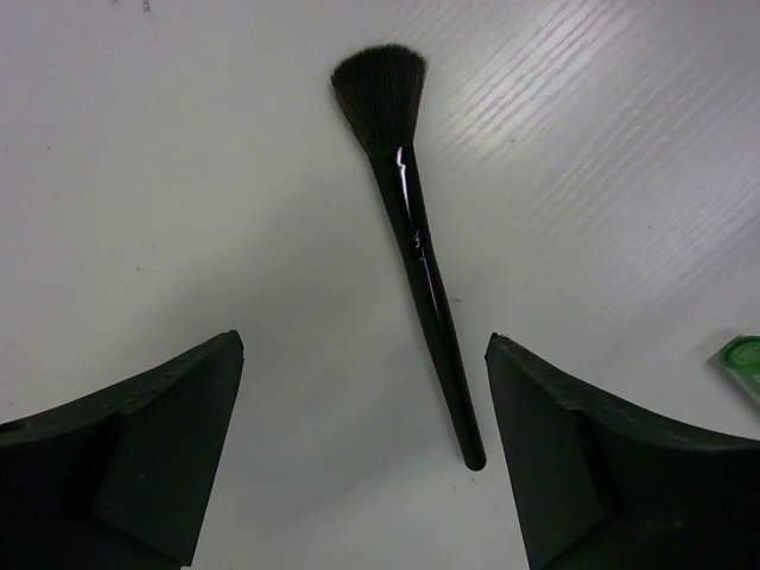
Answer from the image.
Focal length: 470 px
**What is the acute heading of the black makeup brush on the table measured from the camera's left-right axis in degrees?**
Approx. 80 degrees

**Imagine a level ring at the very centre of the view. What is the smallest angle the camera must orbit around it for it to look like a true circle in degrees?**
Approx. 14 degrees

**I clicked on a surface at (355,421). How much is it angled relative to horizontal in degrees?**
Approx. 0 degrees

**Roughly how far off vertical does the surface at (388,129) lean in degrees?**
Approx. 87 degrees

